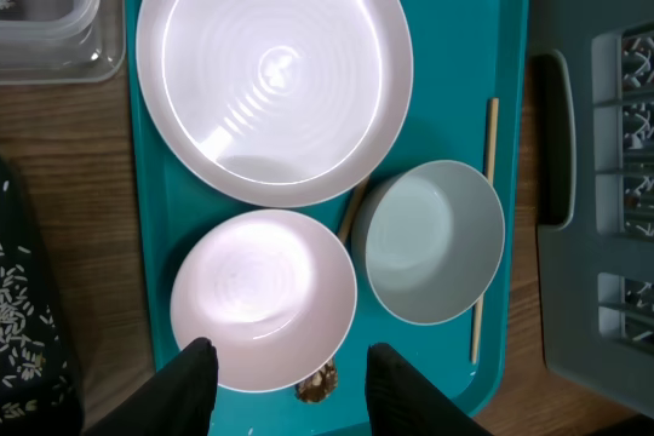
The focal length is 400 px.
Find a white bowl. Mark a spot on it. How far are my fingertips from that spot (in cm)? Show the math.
Where the fingertips would meet: at (289, 358), depth ≈ 9.5 cm
White bowl: at (276, 78), depth ≈ 27.0 cm
Forward = object depth − fingertip depth = 27.0 − 9.5 = 17.5 cm
Right of the fingertips ≈ -1.0 cm
Down from the fingertips ≈ -13.1 cm
Straight-line distance = √(forward² + right² + down²) = √(17.5² + (-1.0)² + (-13.1)²) = 21.9 cm
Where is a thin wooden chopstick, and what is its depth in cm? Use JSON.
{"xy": [494, 101], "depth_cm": 32.8}
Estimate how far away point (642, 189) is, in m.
0.292
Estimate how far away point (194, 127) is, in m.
0.255
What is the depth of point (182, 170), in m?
0.262
